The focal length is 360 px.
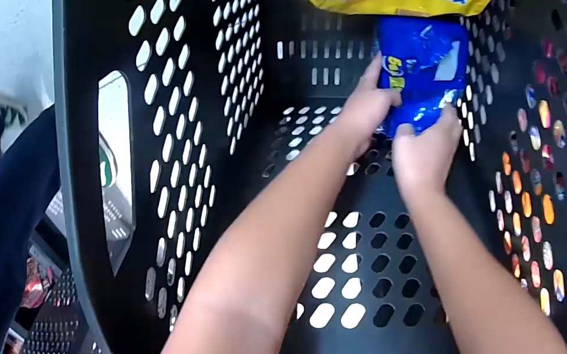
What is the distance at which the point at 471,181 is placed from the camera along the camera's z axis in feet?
1.47

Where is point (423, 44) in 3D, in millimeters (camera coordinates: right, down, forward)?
(157, -169, 393)

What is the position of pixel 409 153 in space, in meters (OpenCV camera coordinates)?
(0.134, -0.028, 0.372)

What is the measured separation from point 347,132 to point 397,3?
19.0cm

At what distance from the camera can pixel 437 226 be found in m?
0.31

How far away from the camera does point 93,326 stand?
20.4 cm

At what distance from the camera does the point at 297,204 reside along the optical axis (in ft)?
0.95

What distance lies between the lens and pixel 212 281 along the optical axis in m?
0.23

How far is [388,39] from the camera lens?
0.42 metres

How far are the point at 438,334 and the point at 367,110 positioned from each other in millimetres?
256

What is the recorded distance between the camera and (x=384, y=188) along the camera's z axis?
46.3cm

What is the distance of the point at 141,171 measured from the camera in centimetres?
27.1

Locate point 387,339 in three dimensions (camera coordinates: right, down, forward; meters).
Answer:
(0.099, 0.160, 0.314)

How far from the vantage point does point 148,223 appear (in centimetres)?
28.7
